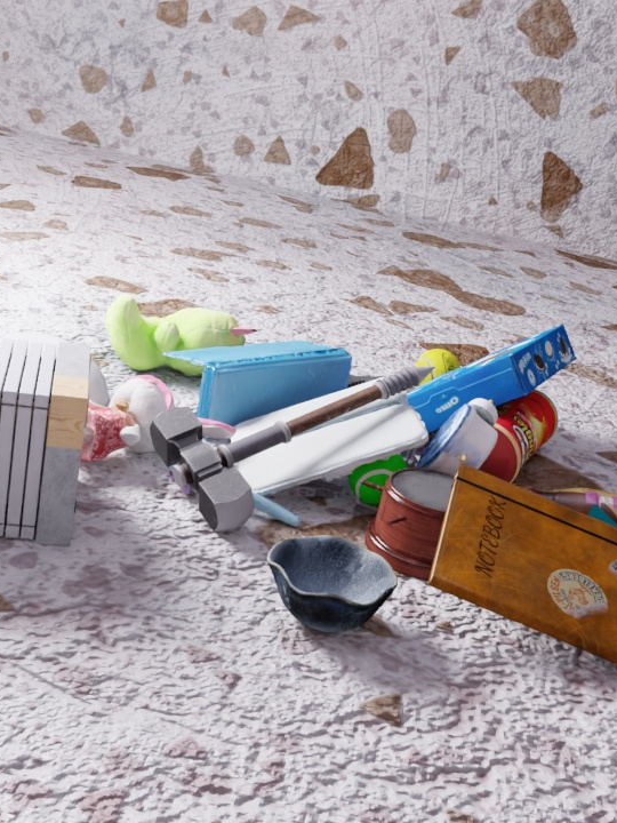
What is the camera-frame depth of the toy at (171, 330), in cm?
140.6
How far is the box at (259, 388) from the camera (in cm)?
131.2
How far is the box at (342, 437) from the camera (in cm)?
115.6
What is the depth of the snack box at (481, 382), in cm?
135.7
